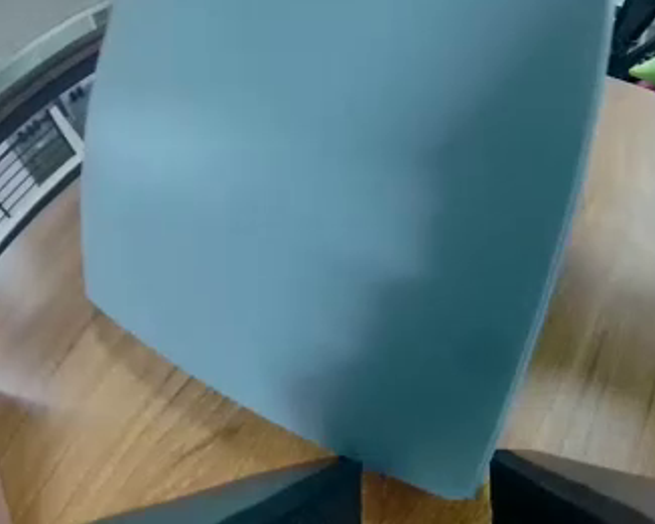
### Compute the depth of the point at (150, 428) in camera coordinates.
Around 0.151 m.

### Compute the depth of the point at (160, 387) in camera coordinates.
Around 0.170 m.

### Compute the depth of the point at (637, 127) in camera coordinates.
Around 0.244 m.

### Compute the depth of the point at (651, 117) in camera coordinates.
Around 0.255 m.

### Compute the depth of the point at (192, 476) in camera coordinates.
Around 0.130 m.

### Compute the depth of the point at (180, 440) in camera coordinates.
Around 0.144 m.

